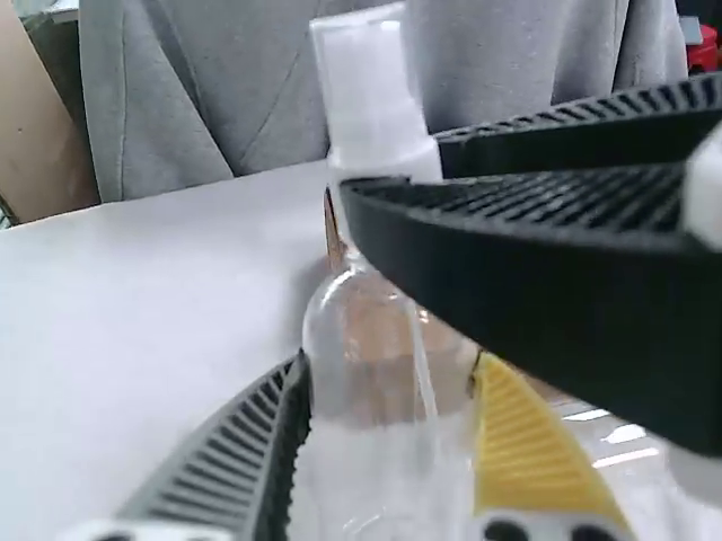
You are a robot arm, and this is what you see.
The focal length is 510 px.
[request] Give me the direct distance from pixel (342,94) to pixel (366,380).
A: 0.01 m
B: 0.03 m
C: 0.02 m
D: 0.06 m
[reply] D
[request] Using depth, how far is pixel (137,419) from pixel (605,79)?
A: 0.79 m
B: 1.21 m
C: 0.51 m
D: 0.33 m
[reply] C
[request] What's the depth of pixel (394,91) in this frame?
A: 0.17 m
B: 0.10 m
[reply] B
[request] what's the gap in depth from pixel (137,419) to pixel (25,107)
A: 0.25 m
B: 0.50 m
C: 0.71 m
D: 0.35 m
[reply] C
[request] At what distance from the camera does pixel (342,94) appear?
A: 0.05 m
B: 0.10 m
[reply] B
[request] What's the depth to pixel (605,79)?
A: 0.13 m
B: 0.26 m
C: 0.07 m
D: 0.51 m
[reply] D
[request] Which is at a greater distance from the camera, pixel (160,454) or pixel (366,380)?
A: pixel (160,454)
B: pixel (366,380)
[reply] A
[request] Could you work out the distance between pixel (25,107) and pixel (160,454)?
A: 0.24 m
B: 0.49 m
C: 1.00 m
D: 2.06 m
[reply] C
